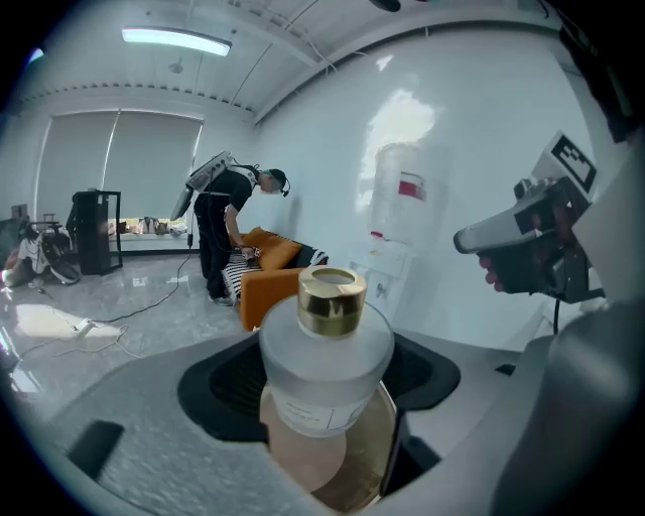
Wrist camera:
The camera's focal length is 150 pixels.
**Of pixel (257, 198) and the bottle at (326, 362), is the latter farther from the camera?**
no

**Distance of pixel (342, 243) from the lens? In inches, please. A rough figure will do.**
46 inches

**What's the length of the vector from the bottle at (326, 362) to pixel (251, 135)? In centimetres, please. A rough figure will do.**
364 centimetres

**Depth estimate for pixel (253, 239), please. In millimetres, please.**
1743 millimetres

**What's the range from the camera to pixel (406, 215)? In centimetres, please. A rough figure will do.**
62 centimetres

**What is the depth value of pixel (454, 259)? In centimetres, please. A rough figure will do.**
65 centimetres

